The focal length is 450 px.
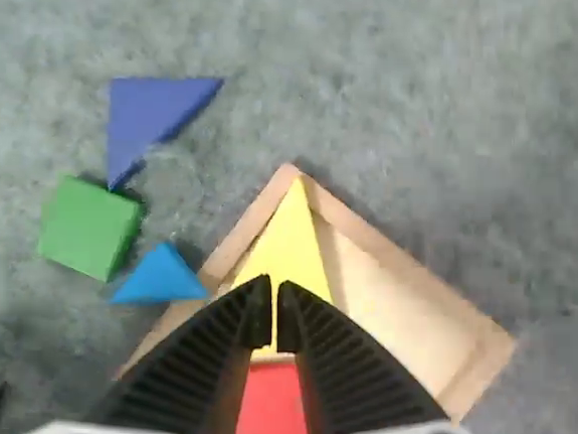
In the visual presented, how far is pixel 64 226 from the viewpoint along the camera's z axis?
19.5 cm

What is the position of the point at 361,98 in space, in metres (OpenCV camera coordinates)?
(0.031, -0.051, 0.195)

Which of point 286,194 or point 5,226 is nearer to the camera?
point 286,194

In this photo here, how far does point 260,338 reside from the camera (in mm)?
115

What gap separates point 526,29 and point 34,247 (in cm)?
23.3

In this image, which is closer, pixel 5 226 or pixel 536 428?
pixel 536 428

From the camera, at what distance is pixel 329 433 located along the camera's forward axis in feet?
0.256

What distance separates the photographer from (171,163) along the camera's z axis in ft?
0.658

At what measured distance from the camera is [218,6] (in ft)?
0.659

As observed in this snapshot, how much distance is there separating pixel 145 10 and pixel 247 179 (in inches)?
3.44

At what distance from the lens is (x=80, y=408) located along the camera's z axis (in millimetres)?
202

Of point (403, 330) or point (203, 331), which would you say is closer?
point (203, 331)

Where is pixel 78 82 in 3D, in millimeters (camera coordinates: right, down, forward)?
(-93, -60, 207)

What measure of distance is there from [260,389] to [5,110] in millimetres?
167

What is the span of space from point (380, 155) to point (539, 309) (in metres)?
0.093

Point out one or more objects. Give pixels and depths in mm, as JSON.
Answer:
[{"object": "red triangle", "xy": [273, 410], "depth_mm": 185}, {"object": "yellow triangle", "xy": [289, 245], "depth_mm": 186}]

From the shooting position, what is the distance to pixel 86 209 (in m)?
0.195

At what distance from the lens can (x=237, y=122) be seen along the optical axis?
0.200m
